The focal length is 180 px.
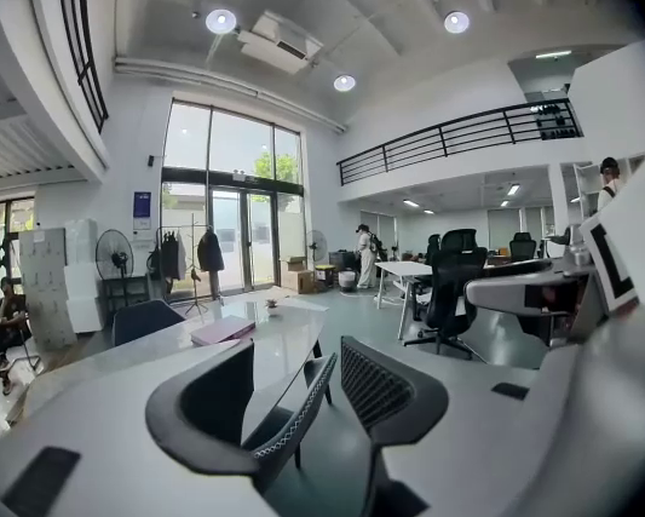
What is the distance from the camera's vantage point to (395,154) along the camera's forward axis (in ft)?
14.261

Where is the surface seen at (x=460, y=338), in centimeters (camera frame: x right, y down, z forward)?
(162.7, 93.2, 183.9)

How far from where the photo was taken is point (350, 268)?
5177mm

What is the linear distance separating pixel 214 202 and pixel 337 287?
3564 mm

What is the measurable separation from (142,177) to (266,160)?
298.3 centimetres

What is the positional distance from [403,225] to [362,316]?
6.540m

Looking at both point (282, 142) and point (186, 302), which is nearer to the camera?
point (186, 302)

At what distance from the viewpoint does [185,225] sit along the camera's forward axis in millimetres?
2928

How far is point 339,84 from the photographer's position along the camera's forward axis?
3.497m

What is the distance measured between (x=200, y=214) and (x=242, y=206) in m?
1.015

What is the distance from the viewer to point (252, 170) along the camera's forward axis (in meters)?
4.013

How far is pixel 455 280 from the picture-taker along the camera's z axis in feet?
4.443

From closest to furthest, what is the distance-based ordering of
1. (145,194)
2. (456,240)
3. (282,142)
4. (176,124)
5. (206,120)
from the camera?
(456,240)
(145,194)
(176,124)
(206,120)
(282,142)

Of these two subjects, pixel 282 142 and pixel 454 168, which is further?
pixel 282 142

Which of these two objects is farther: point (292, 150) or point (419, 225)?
point (419, 225)

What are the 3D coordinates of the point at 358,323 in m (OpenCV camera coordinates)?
(0.525, 0.927, 2.546)

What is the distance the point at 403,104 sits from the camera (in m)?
3.868

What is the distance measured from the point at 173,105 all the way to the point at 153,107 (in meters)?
0.556

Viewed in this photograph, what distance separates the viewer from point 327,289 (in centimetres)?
447.4

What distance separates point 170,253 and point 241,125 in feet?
11.896

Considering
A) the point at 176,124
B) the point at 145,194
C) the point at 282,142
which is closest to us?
the point at 145,194

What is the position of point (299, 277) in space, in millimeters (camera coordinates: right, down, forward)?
(-519, 447, 4136)

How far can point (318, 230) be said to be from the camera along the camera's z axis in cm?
526.5
